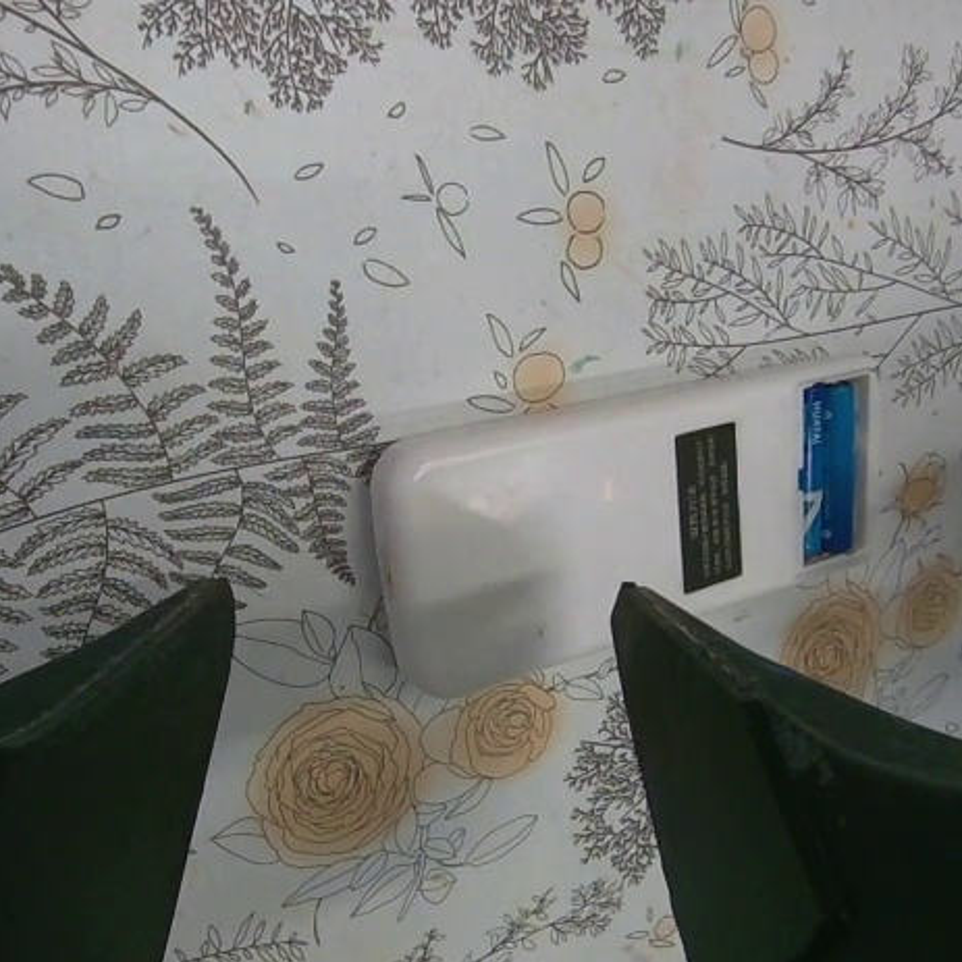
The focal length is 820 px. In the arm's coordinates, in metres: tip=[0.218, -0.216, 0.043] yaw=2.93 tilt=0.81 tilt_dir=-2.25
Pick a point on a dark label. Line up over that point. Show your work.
Dark label: pixel (707, 451)
Spot straight below the gripper: (404, 592)
Gap right in the image ≈ 0.070 m
Gap up in the image ≈ 0.025 m
Image right, in the arm's axes = (cos(yaw), sin(yaw)) = (cos(2.93), sin(2.93)) = (-0.978, 0.210)
Image up, in the arm's axes = (-sin(yaw), cos(yaw)) = (-0.210, -0.978)
Move = gap right × image right + gap up × image up = 0.070 × (-0.978, 0.210) + 0.025 × (-0.210, -0.978) = (-0.074, -0.010) m
Goal = tip + move = (0.218, -0.216) + (-0.074, -0.010) = (0.144, -0.226) m
Distance to move = √((-0.074)² + (-0.010)²) = 0.075 m
Already lined up (within 0.02 m)? 0.075 ≥ 0.02, so no
